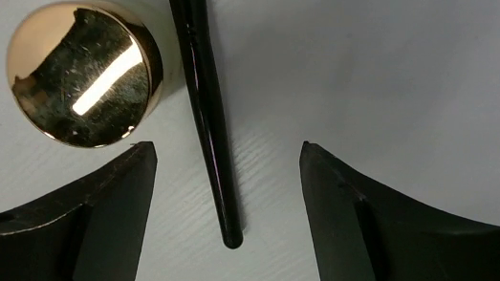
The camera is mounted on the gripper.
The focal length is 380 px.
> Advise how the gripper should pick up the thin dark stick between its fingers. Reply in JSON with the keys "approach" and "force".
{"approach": "center the fingers on either side of the stick and close them across its narrow width", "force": "gentle"}
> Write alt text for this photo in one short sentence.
A thin black stick lies on a pale surface between two dark gripper fingers, beside a shiny gold round-topped object.
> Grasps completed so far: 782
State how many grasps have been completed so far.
782 grasps
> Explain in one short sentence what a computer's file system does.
A file system organizes how data is stored and found on a storage device.
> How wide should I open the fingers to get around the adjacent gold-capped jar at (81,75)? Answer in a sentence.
A gripper closing on the adjacent gold-capped jar at (81,75) needs an opening of about 5.4 centimeters.
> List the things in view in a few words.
Gold round-topped object, black stick, gripper fingers, pale surface
